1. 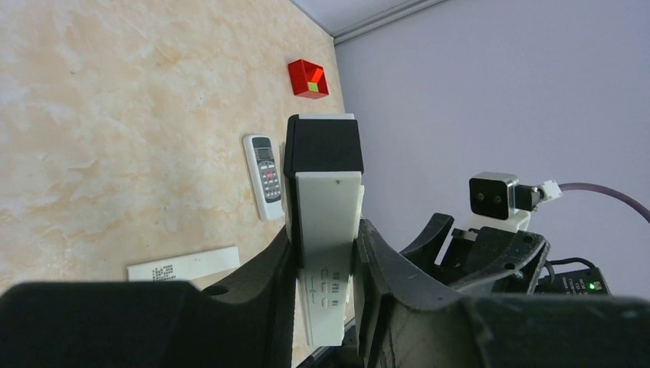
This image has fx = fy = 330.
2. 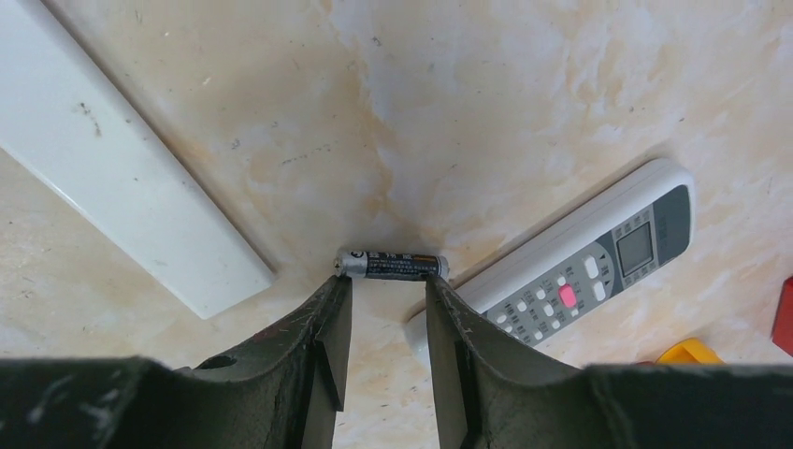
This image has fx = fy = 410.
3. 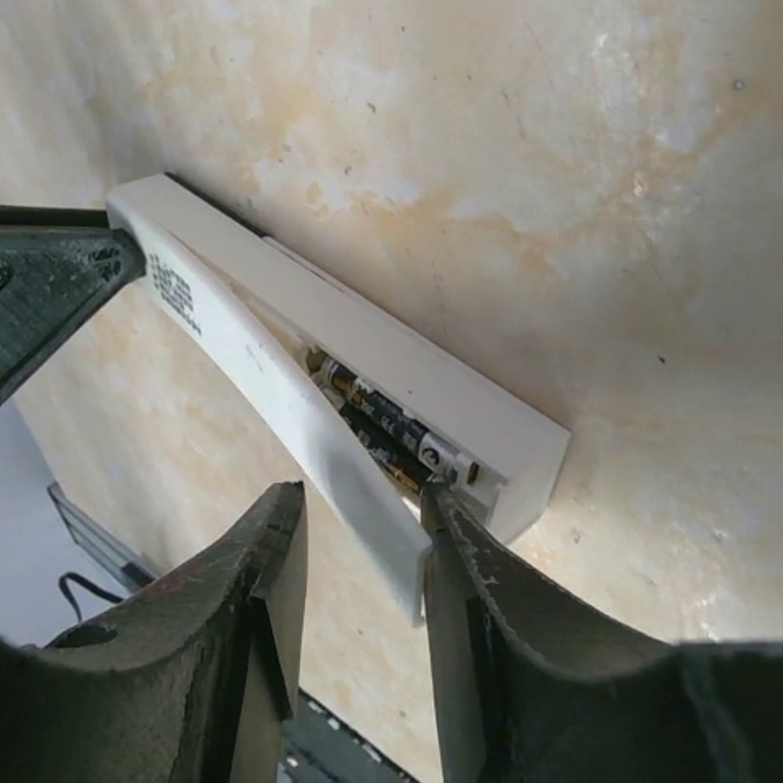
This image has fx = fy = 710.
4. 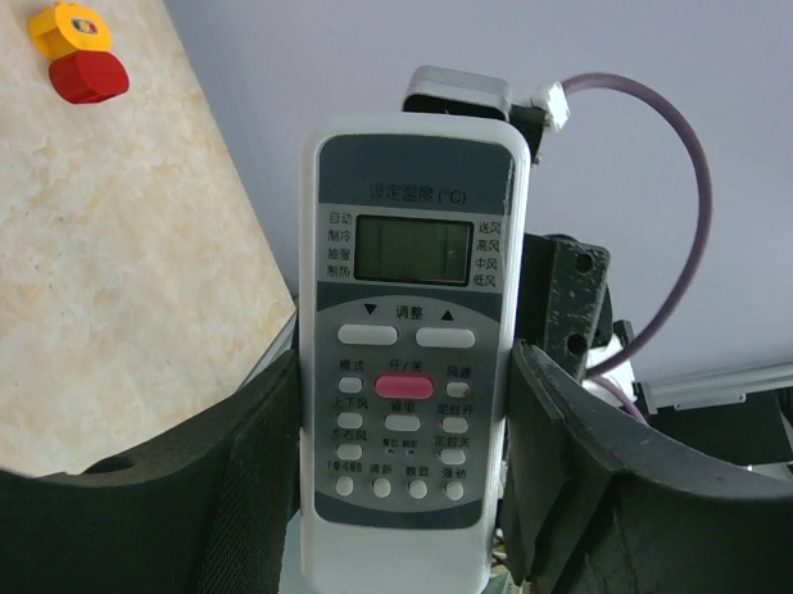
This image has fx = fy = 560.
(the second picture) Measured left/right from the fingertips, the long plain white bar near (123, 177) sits 0.066 metres left.
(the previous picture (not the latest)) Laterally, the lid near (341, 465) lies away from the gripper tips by 0.004 metres left.
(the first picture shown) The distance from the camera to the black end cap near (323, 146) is 0.099 metres.
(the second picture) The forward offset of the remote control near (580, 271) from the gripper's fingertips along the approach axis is 0.013 metres.
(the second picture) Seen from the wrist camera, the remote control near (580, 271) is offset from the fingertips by 0.080 metres right.
